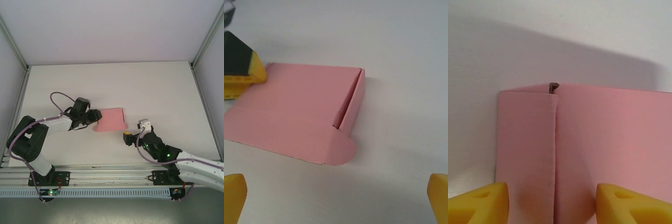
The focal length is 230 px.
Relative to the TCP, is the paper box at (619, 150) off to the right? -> yes
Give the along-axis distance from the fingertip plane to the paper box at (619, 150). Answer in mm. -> 12 millimeters more.
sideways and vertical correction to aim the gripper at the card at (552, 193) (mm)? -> That's 2 millimeters left and 9 millimeters up.
